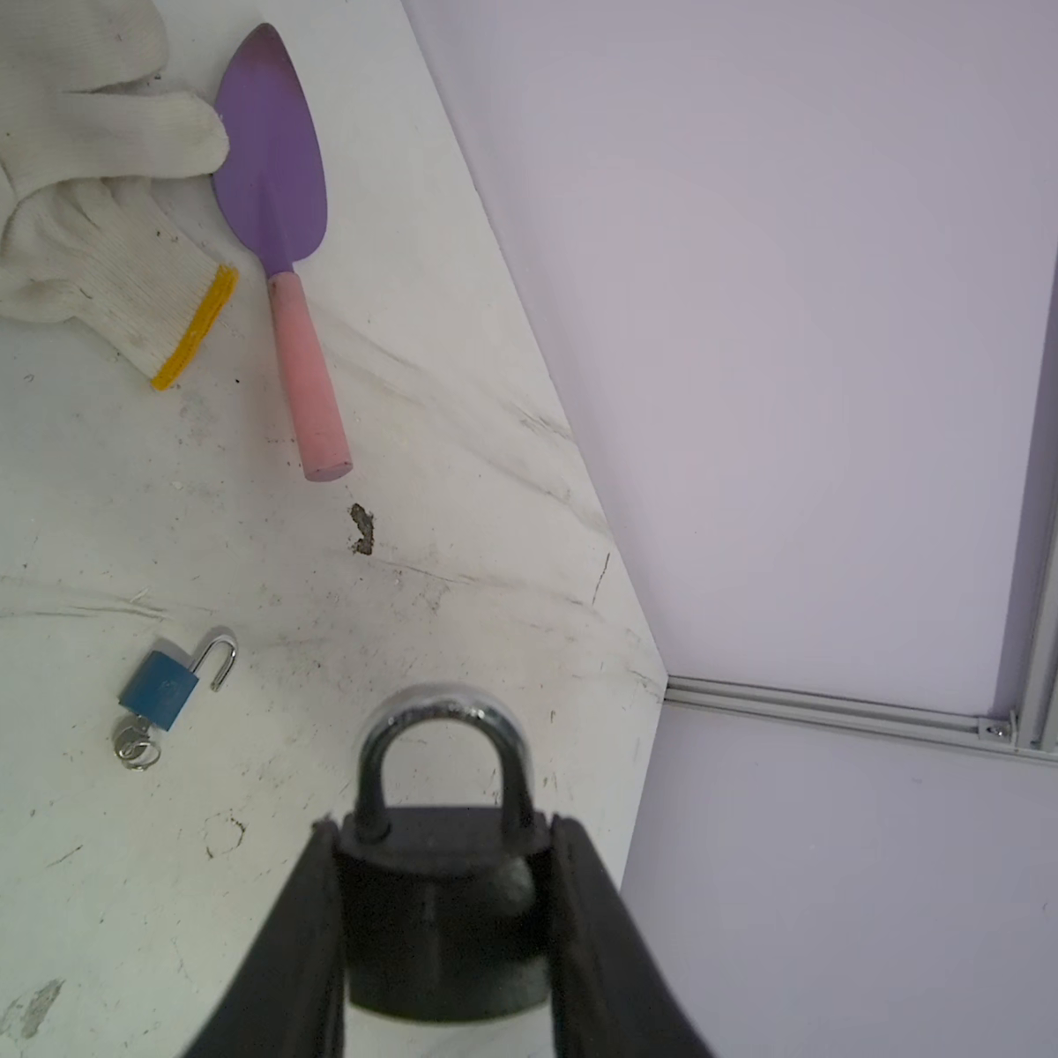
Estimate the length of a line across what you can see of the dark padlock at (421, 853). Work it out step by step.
Actual size ~ 3.0 cm
Edge pixels: (337, 853), (547, 853)
Size in the image = 547 - 337 = 210 px
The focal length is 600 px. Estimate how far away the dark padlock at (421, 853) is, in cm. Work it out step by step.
Depth = focal length * actual size / size in the image = 600 * 3.0 / 210 = 8.6 cm
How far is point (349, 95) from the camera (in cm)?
36.9
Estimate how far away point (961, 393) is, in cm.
45.7
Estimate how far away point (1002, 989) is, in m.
0.559
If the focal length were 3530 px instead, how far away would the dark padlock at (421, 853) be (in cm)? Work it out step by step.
Depth = focal length * actual size / size in the image = 3530 * 3.0 / 210 = 50.4 cm
